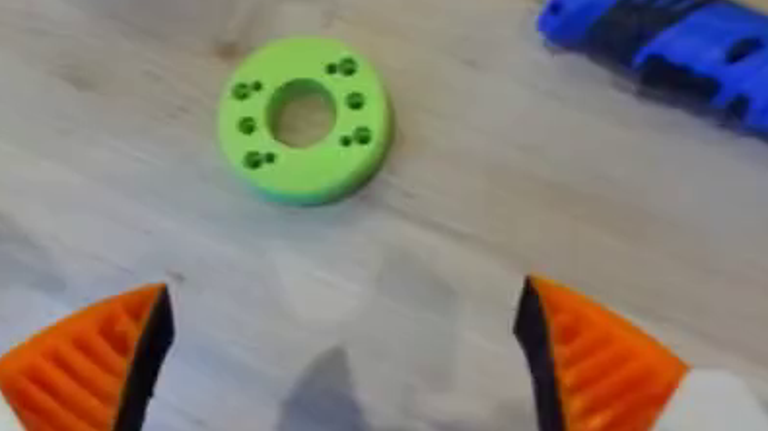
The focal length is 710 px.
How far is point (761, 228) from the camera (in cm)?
34.2
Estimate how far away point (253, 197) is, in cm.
38.3
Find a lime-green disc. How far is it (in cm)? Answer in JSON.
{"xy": [306, 65], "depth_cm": 36.9}
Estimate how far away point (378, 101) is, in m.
0.360
